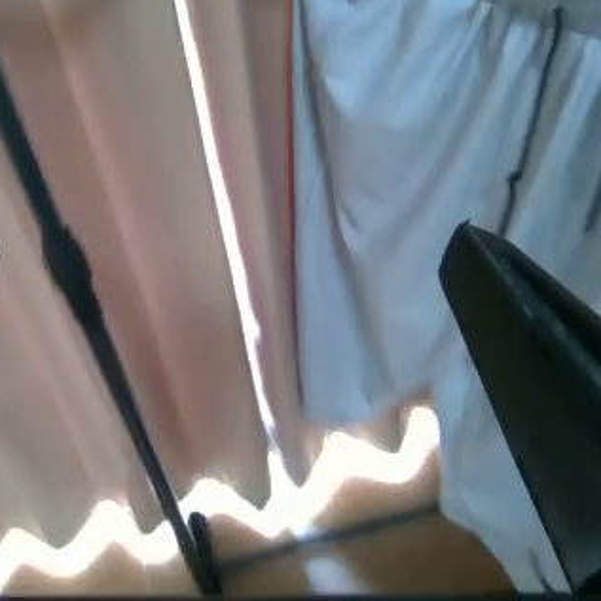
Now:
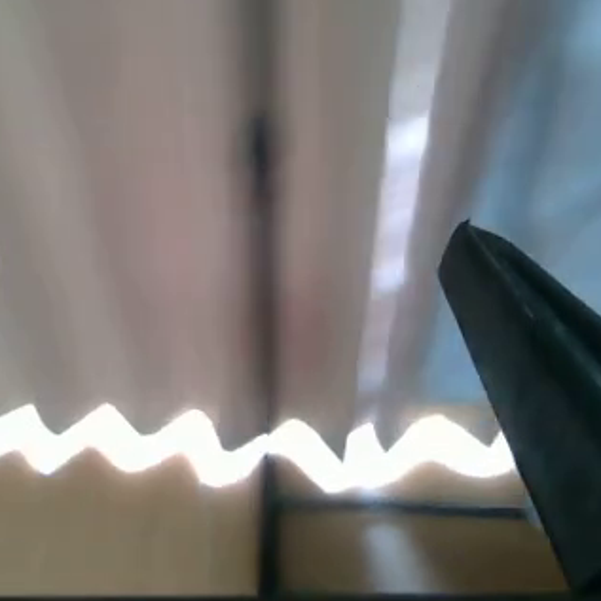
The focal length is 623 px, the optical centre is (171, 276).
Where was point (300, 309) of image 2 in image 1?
[174, 381]
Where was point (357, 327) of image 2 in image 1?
[232, 381]
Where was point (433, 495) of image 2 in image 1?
[362, 512]
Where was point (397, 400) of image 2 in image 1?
[294, 437]
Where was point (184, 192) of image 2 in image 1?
[20, 304]
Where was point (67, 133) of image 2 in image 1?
out of view
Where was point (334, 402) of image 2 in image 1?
[240, 448]
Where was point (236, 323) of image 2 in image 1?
[116, 410]
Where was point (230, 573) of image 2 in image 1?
out of view
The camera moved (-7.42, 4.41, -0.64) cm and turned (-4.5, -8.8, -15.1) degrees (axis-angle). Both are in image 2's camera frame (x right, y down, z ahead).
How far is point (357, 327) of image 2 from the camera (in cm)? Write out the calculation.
In image 1: (232, 381)
Lens distortion: small
With the camera's turn undone = (232, 381) rotated by (4.5, 8.8, 15.1) degrees = (305, 359)
Disparity in x = 305 - 357 = -52 px
Pixels from centre = 305 - 171 = 134 px
Depth = (focal length · move right - pixels from centre · move ahead) / disparity = (623 · (-7.42) - 134 · (-0.64)) / (-52) = (-4622.66 - (-85.76)) / (-52) = -4536.9 / (-52) = 87.2 cm
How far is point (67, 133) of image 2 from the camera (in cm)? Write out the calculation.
In image 1: out of view, so can't triangulate
Depth ≈ 69.7 cm
